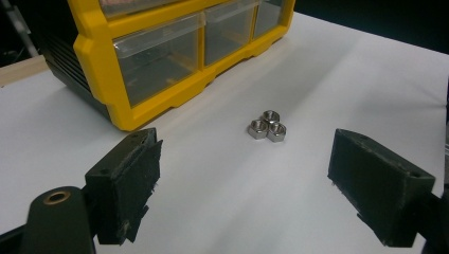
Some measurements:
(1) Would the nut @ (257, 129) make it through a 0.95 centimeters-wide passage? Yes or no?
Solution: No.
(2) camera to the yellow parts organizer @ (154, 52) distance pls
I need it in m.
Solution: The camera is separated from the yellow parts organizer @ (154, 52) by 0.242 meters.
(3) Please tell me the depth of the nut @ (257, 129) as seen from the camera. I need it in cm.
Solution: The distance between the lens and the nut @ (257, 129) is 27.3 centimeters.
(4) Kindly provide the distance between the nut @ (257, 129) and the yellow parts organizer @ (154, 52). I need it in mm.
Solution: A string stretched from the nut @ (257, 129) to the yellow parts organizer @ (154, 52) would measure 144 millimeters.
